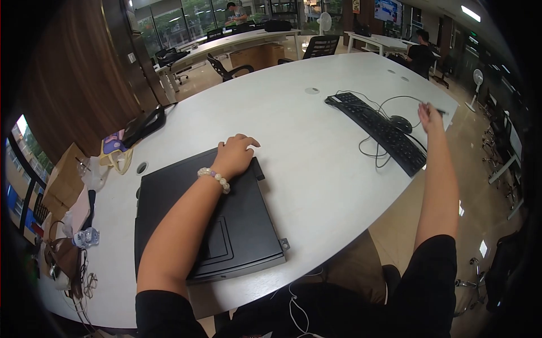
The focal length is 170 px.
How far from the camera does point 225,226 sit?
287 millimetres

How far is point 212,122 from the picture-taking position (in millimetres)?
642

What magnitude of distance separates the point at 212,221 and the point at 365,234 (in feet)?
1.861

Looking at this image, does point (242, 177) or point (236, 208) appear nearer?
point (236, 208)

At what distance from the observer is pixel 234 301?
0.271 metres

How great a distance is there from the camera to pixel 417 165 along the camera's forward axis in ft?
1.236

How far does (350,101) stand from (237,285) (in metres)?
0.698

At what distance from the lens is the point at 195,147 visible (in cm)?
58.0

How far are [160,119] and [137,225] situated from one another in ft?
1.903

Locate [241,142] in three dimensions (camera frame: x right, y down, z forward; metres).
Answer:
(-0.060, -0.057, 0.363)

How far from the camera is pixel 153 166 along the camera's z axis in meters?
0.536

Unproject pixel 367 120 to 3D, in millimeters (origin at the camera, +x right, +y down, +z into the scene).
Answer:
(335, -167, 510)

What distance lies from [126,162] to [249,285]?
2.280ft

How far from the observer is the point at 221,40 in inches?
81.10

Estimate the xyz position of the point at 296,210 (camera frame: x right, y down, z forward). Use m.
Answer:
(0.061, 0.095, 0.382)

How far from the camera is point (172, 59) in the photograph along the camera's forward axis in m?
1.785

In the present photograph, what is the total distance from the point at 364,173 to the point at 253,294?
400 mm

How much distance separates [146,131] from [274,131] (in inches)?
24.13

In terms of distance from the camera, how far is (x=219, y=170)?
0.301m
